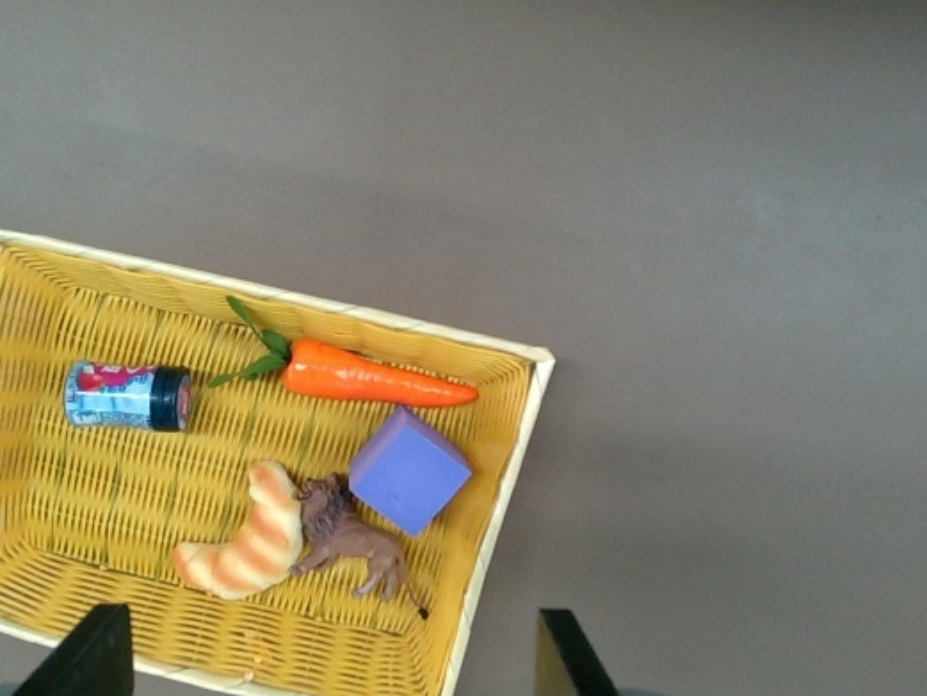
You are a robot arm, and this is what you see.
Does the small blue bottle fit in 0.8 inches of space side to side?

Nope.

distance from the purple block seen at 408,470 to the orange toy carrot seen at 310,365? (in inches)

About 3.9 inches.

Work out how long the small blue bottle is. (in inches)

About 3.3 inches.

